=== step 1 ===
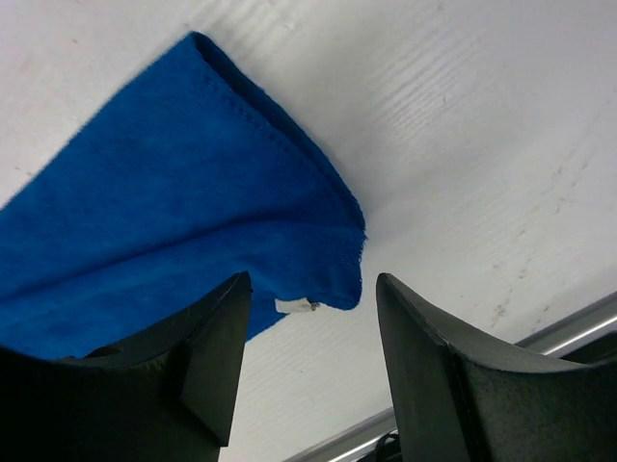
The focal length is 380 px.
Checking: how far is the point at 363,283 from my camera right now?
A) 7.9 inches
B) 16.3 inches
A
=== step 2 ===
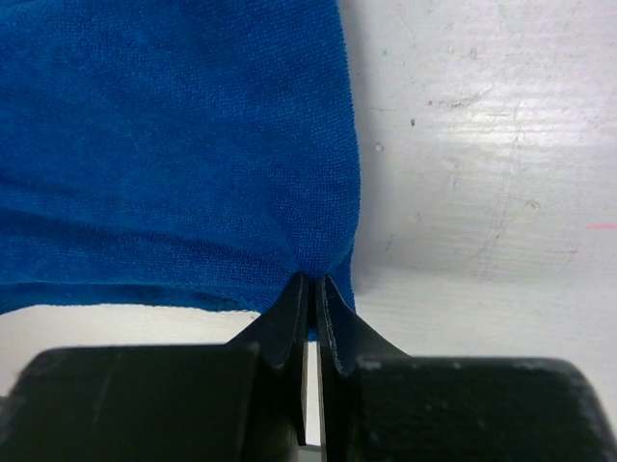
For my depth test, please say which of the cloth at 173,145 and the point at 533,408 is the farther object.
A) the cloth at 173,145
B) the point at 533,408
A
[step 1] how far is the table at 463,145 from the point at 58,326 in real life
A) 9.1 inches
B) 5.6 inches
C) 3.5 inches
A
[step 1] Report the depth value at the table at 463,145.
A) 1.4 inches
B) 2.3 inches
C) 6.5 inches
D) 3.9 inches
C
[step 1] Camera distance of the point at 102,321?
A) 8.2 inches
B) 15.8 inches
A
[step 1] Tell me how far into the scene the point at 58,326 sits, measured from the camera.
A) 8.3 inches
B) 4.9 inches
A
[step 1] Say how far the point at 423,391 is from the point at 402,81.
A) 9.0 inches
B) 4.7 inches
B
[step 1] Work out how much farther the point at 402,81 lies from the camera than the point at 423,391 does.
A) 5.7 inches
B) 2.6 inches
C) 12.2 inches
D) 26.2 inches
B
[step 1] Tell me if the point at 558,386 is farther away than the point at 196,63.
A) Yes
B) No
B
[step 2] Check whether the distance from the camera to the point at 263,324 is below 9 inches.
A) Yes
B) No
A
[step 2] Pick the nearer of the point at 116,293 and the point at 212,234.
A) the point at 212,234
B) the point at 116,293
A
